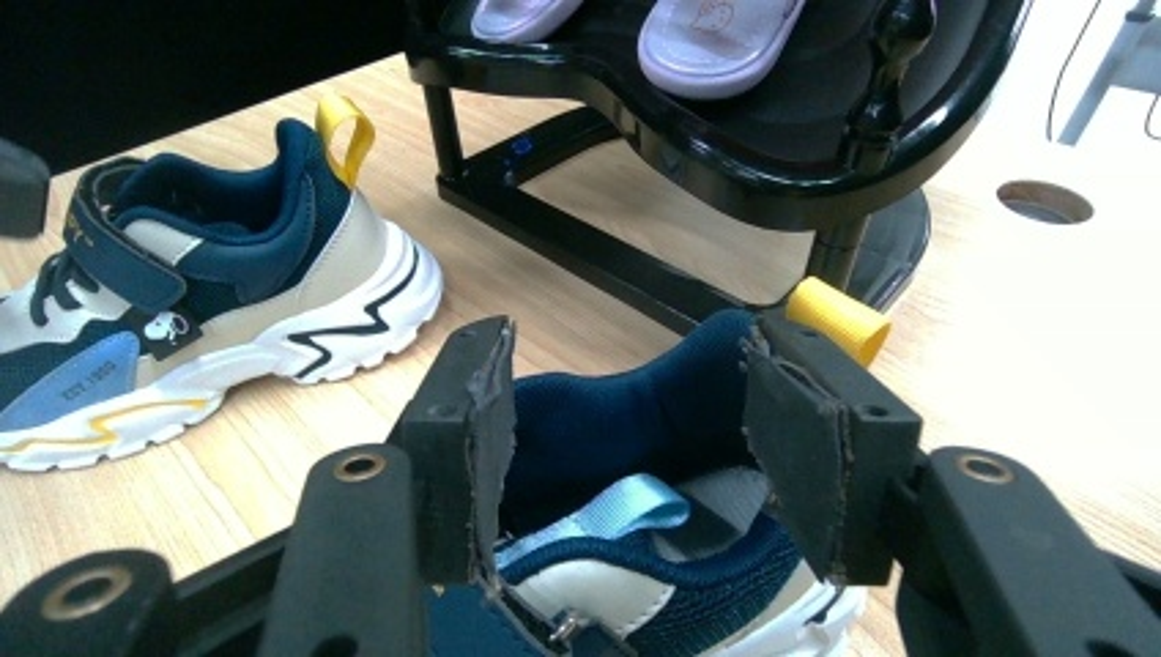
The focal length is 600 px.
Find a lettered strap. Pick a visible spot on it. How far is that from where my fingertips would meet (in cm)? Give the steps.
Where the fingertips would meet: pixel (625, 373), depth ≈ 11.2 cm
Lettered strap: pixel (340, 110), depth ≈ 23.4 cm
Ahead = object depth - fingertip depth = 23.4 - 11.2 = 12.2 cm
Right of the fingertips ≈ -10.3 cm
Down from the fingertips ≈ -9.5 cm
Total distance = √(ahead² + right² + down²) = √(12.2² + (-10.3)² + (-9.5)²) = 18.6 cm
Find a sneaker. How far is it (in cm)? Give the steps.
Position in the image: (231, 277)
Edge pixels: (147, 163), (228, 387)
Size in the image = √((228 - 147)² + (387 - 163)²) = 238 px
Actual size ≈ 9.9 cm
Distance from the camera = focal length × actual size / size in the image = 600 × 9.9 / 238 = 25.0 cm
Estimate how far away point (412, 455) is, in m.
0.071
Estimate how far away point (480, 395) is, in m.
0.080
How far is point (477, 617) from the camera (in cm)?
8.5
